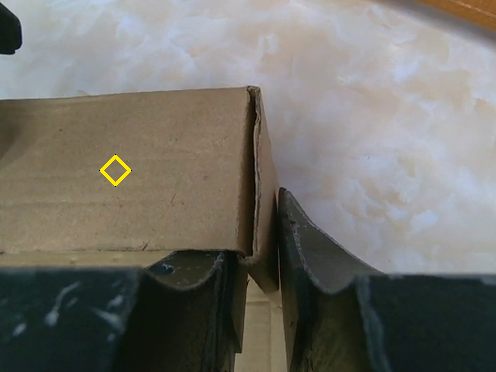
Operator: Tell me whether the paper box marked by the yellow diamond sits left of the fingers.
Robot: yes
